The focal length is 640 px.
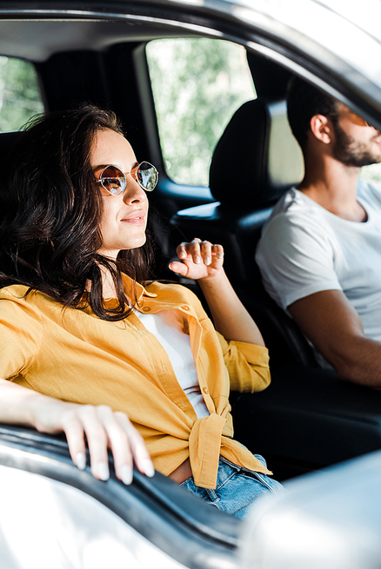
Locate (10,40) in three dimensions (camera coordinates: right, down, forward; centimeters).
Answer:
(-73, -99, 260)

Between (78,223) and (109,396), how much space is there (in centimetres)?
42

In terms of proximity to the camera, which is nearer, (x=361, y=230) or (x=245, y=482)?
(x=245, y=482)

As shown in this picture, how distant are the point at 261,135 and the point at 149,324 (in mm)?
1124

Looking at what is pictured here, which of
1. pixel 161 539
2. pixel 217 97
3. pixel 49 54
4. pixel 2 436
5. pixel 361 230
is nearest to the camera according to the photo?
pixel 161 539

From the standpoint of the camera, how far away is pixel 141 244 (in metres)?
1.63

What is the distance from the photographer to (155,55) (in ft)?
25.5

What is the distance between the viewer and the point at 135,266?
6.08 ft

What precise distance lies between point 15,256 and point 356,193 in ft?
4.34

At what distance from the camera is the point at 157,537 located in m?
0.77

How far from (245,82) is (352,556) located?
8.11 metres

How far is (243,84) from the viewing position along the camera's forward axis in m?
8.09

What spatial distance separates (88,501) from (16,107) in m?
8.25

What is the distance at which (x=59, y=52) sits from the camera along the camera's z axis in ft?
9.34

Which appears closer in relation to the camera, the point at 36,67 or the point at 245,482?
the point at 245,482

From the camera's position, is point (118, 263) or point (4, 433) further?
point (118, 263)

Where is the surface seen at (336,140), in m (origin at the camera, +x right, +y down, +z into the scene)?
(0.49, -0.49, 2.18)

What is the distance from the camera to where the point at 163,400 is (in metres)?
1.44

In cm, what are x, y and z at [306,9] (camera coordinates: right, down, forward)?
(14, -34, 80)

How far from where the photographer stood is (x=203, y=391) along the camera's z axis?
154cm

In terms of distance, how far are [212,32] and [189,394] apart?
923 millimetres

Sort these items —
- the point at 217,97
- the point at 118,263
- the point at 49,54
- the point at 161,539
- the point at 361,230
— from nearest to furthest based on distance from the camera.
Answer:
the point at 161,539
the point at 118,263
the point at 361,230
the point at 49,54
the point at 217,97

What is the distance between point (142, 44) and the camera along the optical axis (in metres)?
3.05
